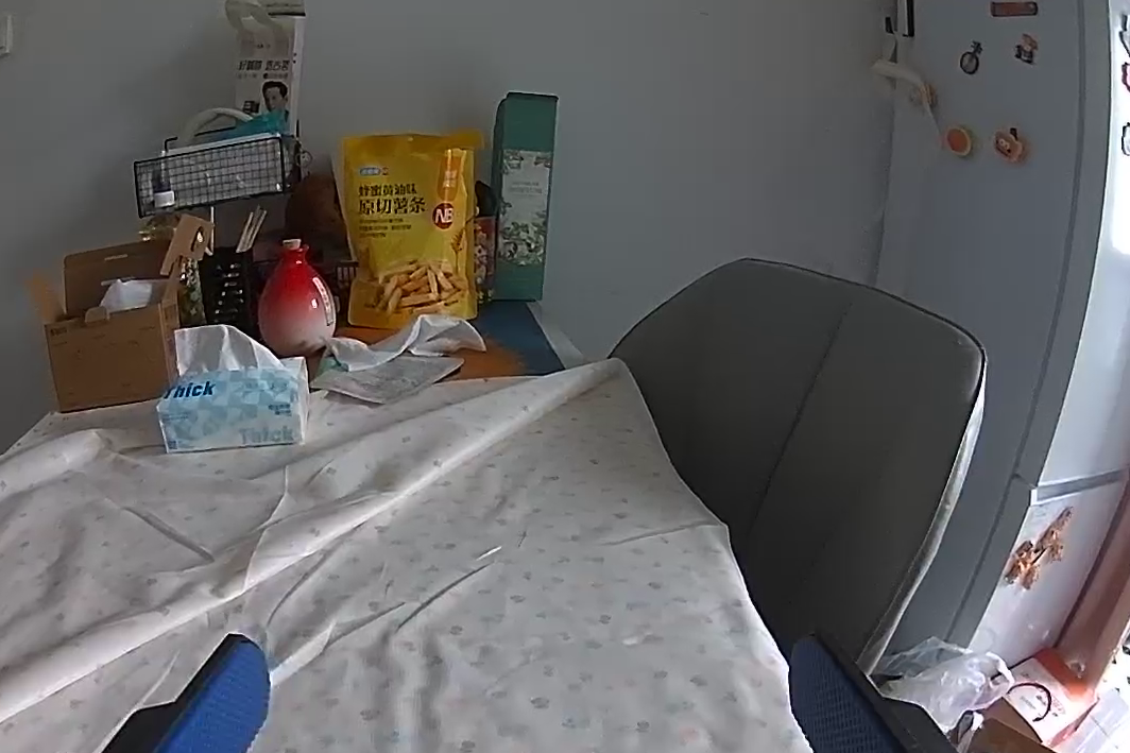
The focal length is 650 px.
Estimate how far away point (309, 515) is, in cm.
46.3
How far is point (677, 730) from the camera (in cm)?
31.3
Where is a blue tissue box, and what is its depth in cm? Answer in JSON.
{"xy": [235, 408], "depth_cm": 55.1}
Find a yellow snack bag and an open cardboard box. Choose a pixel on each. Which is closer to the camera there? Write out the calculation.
Yellow snack bag: pixel (410, 227), depth ≈ 88.0 cm
Open cardboard box: pixel (113, 334), depth ≈ 62.7 cm
Compare the depths: 62.7 < 88.0
Answer: open cardboard box
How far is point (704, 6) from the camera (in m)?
0.964
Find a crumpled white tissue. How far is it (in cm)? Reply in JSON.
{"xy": [421, 336], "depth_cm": 80.5}
